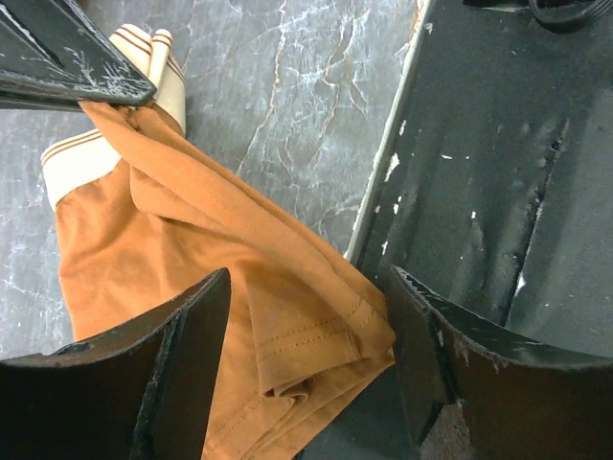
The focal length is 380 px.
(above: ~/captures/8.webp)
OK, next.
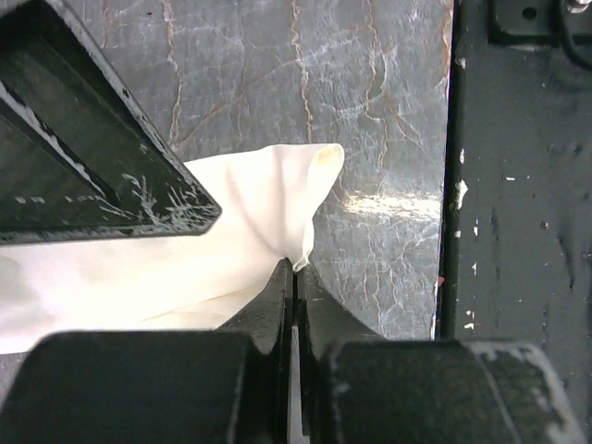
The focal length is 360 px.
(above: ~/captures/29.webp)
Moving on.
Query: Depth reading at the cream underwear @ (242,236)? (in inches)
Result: 6.6
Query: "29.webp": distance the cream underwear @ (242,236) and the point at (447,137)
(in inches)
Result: 4.2
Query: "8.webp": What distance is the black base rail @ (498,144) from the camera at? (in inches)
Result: 5.5
